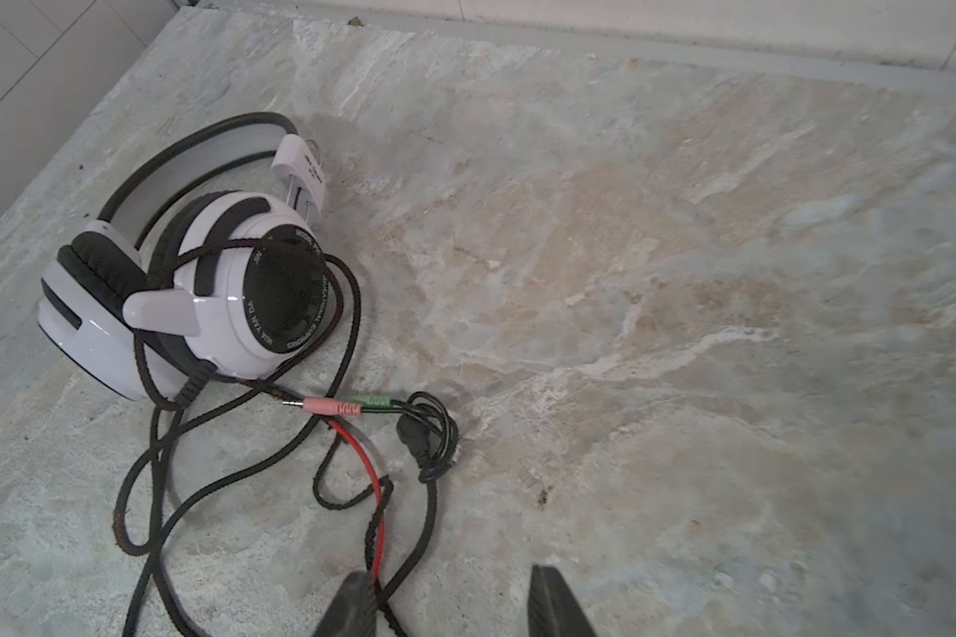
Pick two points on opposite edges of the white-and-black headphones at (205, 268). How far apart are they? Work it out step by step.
True size ≈ 17.5 cm
Edge pixels: (81, 366), (323, 177)
Size in the image = √((323 - 81)² + (366 - 177)²) = 307 px
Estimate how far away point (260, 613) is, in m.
0.263
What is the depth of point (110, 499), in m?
0.323
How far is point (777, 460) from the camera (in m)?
0.222
